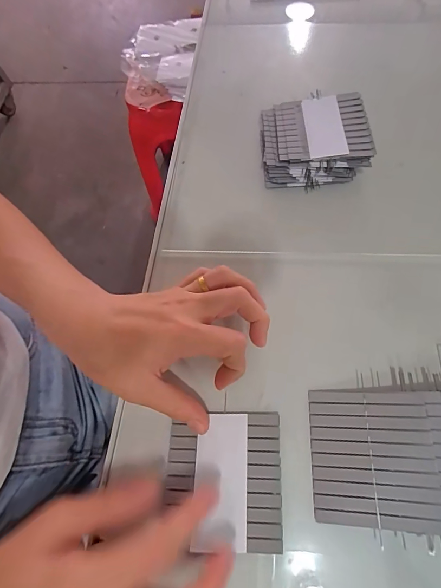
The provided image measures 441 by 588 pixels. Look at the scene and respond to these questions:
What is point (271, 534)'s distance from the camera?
24.3 cm

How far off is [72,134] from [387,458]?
177.5 centimetres

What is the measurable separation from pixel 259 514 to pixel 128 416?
11.2 cm

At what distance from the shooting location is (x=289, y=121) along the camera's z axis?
31.4cm

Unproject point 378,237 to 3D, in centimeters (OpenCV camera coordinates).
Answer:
(16.9, -6.1, 34.8)

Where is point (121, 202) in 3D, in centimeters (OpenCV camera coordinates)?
(-38.9, -37.4, 136.5)

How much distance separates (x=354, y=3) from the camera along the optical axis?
1.380ft

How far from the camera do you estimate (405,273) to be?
287 millimetres

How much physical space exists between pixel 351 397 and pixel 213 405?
101 millimetres

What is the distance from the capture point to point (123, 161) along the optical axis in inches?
56.94

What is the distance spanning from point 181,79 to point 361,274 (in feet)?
2.264

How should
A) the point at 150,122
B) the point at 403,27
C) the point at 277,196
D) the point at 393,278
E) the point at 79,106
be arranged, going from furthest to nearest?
the point at 79,106, the point at 150,122, the point at 403,27, the point at 277,196, the point at 393,278

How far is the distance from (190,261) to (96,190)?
129.4cm

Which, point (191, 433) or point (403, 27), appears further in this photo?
point (403, 27)

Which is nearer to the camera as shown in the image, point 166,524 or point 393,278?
point 166,524

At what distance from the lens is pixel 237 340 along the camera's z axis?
0.239 m

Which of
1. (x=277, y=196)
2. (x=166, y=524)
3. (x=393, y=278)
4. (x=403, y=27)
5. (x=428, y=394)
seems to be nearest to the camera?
(x=166, y=524)

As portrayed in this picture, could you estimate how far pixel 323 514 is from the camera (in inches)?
9.49

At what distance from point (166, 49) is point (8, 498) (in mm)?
899

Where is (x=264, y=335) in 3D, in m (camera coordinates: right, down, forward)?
(0.034, 0.029, 0.262)

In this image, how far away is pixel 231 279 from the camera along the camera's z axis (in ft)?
0.859

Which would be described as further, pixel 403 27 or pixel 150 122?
pixel 150 122

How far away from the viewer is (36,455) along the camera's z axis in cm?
34.8
